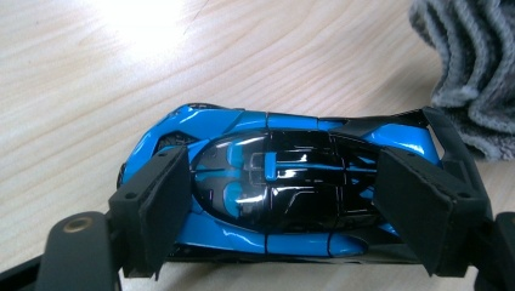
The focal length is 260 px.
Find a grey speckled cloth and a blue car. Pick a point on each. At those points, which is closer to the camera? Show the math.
Grey speckled cloth: at (465, 27), depth ≈ 11.5 cm
Blue car: at (283, 166), depth ≈ 9.1 cm
Comparison: 9.1 < 11.5
Answer: blue car
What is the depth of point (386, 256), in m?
0.088
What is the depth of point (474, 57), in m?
0.119
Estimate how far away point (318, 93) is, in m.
0.163
